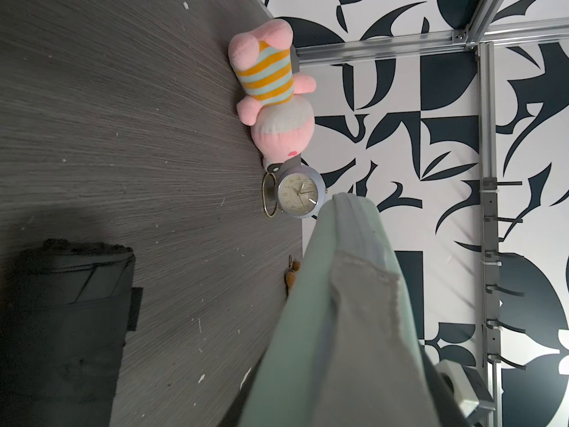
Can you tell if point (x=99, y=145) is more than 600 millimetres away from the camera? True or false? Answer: false
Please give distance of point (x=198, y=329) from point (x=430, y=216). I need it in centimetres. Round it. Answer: 56 centimetres
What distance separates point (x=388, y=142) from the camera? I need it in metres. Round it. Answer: 0.68 metres
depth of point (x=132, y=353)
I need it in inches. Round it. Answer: 11 inches
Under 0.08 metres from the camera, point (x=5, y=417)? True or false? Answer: false
